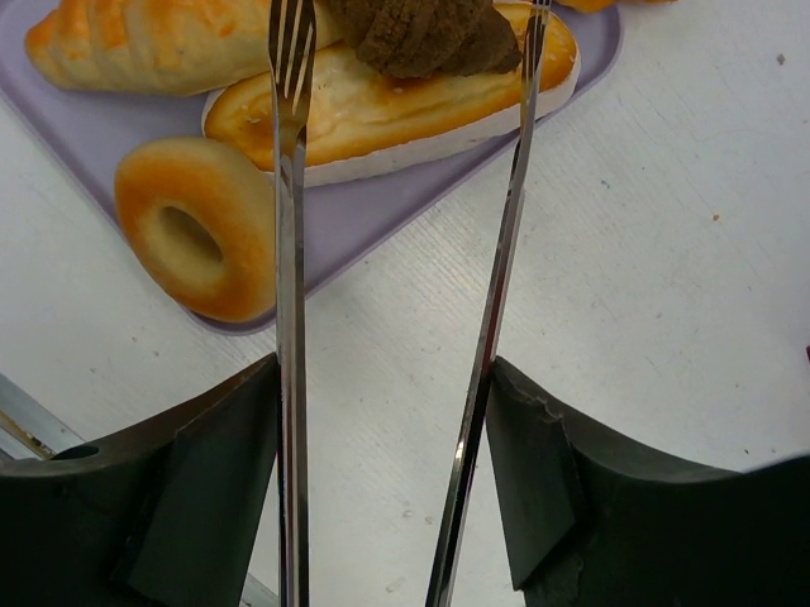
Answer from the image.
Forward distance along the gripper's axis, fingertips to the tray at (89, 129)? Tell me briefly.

Approximately 6.4 inches.

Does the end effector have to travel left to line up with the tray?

yes

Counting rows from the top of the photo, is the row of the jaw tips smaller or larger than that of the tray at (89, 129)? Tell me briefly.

The row number is larger for the jaw tips.

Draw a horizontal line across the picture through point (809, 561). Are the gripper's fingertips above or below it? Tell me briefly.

The gripper's fingertips appear above point (809, 561) in the picture.

